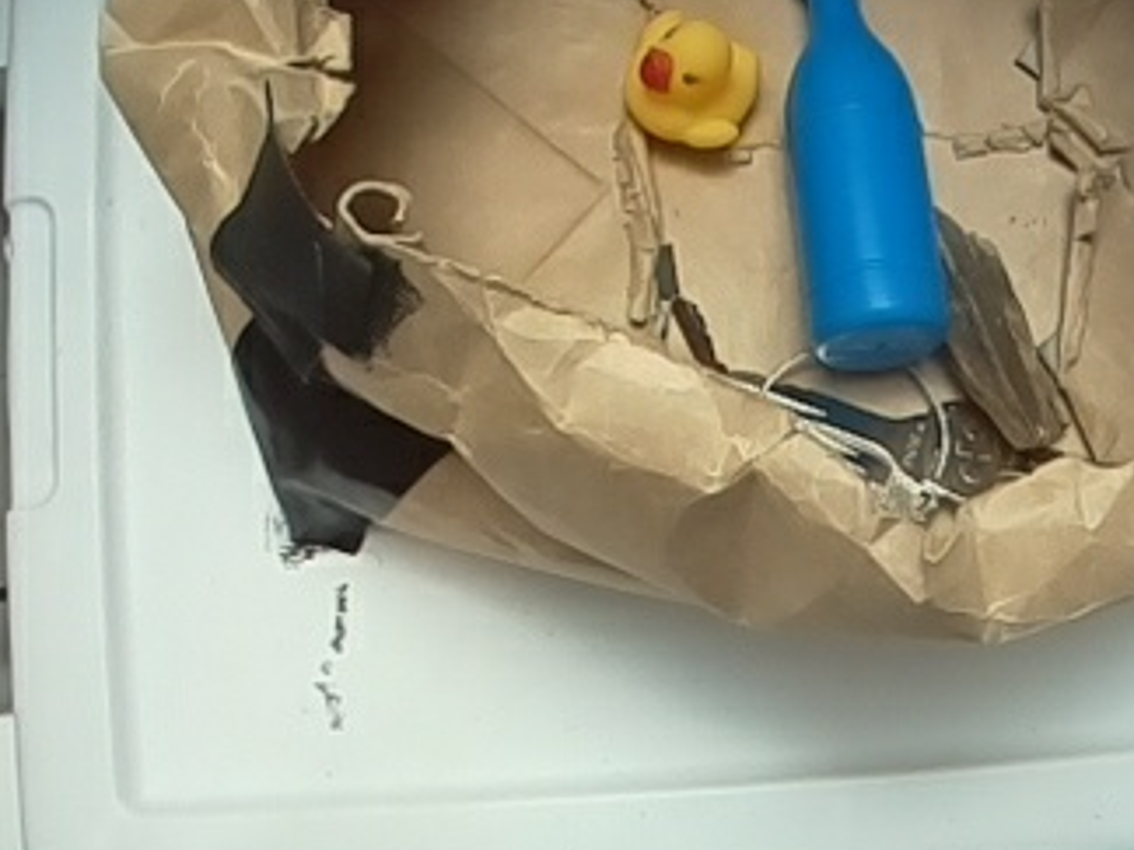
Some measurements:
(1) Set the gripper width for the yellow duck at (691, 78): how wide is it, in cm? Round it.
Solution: 3 centimeters
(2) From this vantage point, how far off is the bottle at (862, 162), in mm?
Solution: 291 millimeters
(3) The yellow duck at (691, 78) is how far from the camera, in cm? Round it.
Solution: 30 centimeters
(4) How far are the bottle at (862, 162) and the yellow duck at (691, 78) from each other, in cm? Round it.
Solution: 5 centimeters
